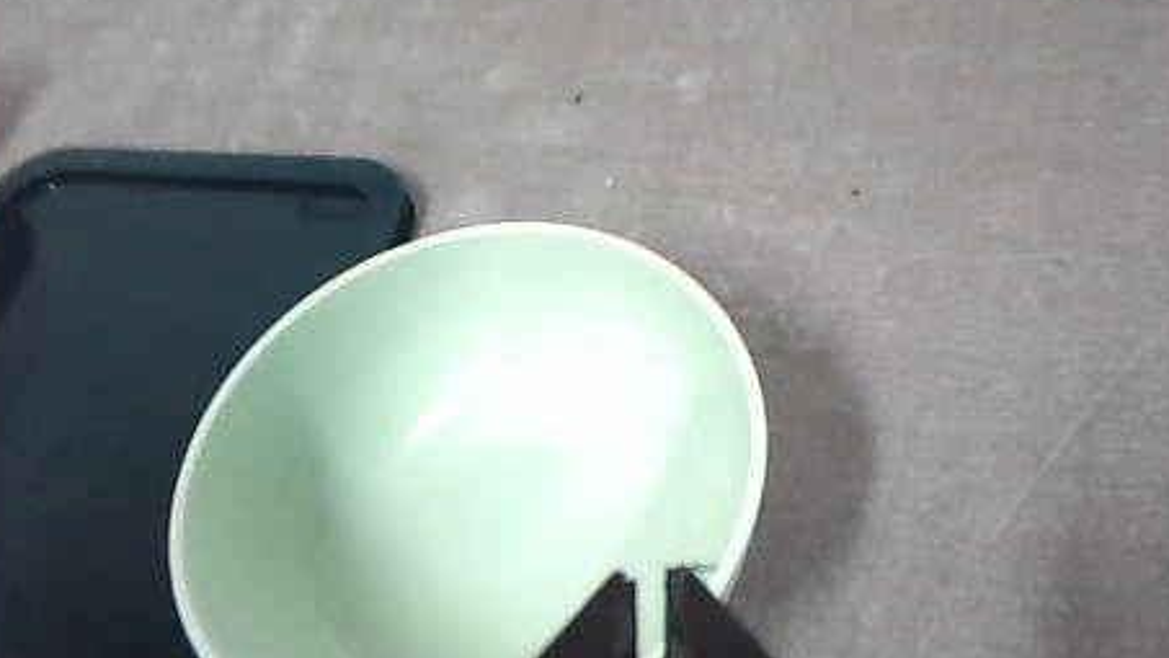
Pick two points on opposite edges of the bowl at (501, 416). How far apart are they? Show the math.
Real size ≈ 13.7 cm
Opposite edges: (172, 581), (760, 396)
Apparent size = √((760 − 172)² + (581 − 396)²) = 616 px
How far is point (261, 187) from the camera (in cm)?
40.0
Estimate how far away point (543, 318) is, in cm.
32.4
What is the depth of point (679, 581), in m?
0.12
